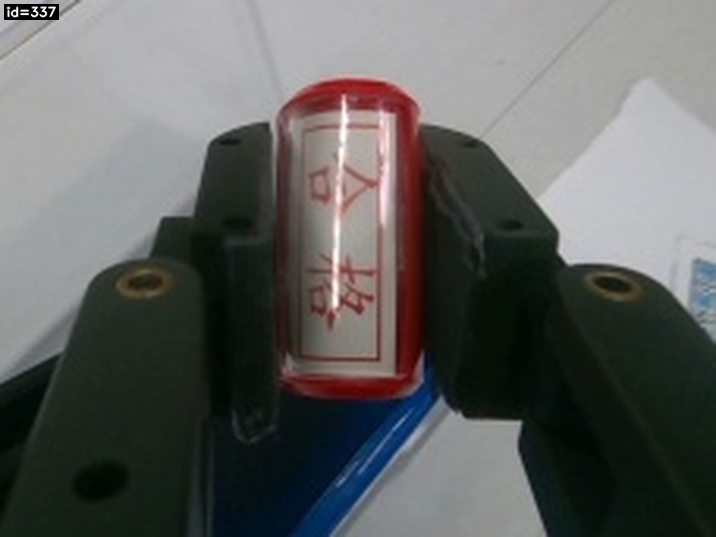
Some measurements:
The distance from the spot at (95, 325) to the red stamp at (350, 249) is 4 cm.
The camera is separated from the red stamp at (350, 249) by 10 cm.
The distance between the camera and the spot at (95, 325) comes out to 7 cm.
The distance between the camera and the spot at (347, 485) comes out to 18 cm.
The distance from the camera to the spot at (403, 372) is 10 cm.
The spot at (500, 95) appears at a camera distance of 25 cm.
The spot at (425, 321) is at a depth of 10 cm.
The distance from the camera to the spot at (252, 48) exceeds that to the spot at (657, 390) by 18 cm.
